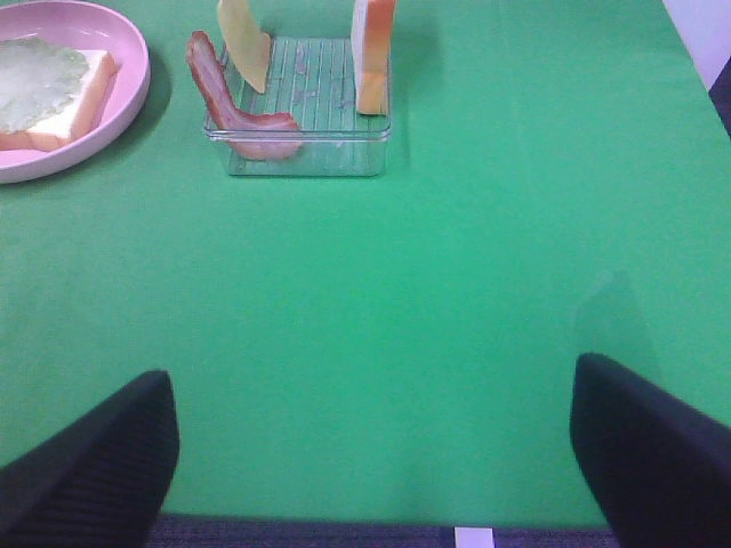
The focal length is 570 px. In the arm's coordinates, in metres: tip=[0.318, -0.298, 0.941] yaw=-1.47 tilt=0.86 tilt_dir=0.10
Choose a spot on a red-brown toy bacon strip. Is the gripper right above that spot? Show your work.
Red-brown toy bacon strip: pixel (207, 71)
Going straight down, the gripper lands at: (356, 501)
Gap right in the picture ~ -0.104 m
Gap up in the picture ~ 0.275 m
Picture right, in the arm's axes = (cos(yaw), sin(yaw)) = (cos(-1.47), sin(-1.47)) = (0.101, -0.995)
Picture up, in the arm's axes = (-sin(yaw), cos(yaw)) = (0.995, 0.101)
Move = gap right * picture right + gap up * picture up = -0.104 * (0.101, -0.995) + 0.275 * (0.995, 0.101) = (0.263, 0.131) m
Target = tip + move = (0.318, -0.298) + (0.263, 0.131) = (0.581, -0.167) m
Length of the move = sqrt(0.263**2 + 0.131**2) = 0.294 m
Lined up (within 0.02 m)? 0.294 >= 0.02, so no
